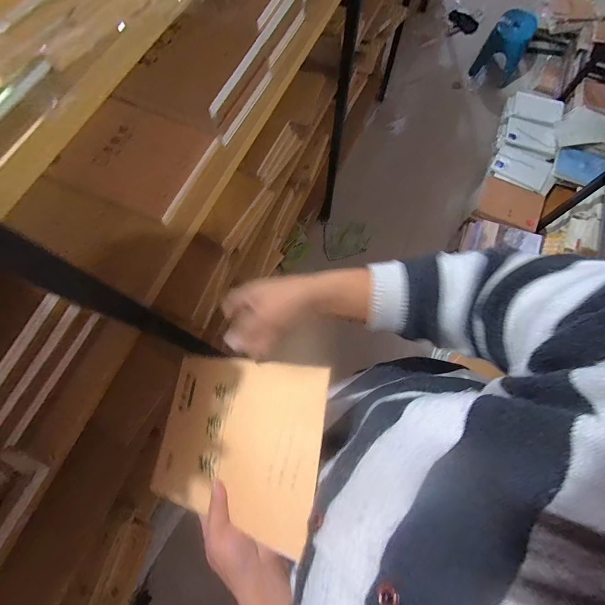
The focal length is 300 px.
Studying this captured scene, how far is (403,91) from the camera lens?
1.67 meters

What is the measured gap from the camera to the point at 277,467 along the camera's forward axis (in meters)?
0.33

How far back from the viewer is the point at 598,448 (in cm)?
14.8

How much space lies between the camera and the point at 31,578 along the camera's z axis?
583mm

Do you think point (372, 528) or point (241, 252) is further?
point (241, 252)

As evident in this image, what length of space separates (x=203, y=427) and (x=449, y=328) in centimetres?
32.7

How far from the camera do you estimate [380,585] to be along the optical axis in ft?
0.61

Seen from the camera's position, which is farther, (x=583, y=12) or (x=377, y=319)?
(x=583, y=12)

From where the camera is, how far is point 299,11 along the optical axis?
0.61m

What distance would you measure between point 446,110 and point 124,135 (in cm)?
174.8

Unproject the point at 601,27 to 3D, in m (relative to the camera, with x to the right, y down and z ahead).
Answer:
(1.450, -1.337, 1.481)

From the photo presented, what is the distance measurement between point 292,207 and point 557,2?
1.92 m

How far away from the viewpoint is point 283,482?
322mm

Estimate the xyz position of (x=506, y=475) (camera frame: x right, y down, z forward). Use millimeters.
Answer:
(115, 97, 172)

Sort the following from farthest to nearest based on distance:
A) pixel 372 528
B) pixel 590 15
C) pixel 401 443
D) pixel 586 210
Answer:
pixel 590 15 → pixel 586 210 → pixel 401 443 → pixel 372 528

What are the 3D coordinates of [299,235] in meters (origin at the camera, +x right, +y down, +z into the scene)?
(-0.011, -0.292, 1.337)

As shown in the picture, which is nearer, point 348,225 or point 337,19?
point 337,19

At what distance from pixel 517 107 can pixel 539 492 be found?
1924mm

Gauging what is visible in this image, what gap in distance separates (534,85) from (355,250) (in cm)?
137.5

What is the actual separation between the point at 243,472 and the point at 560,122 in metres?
2.01

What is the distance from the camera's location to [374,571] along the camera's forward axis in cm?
19.3

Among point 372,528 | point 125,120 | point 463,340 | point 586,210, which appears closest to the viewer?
point 372,528

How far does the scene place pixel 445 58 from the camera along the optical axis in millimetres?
1893
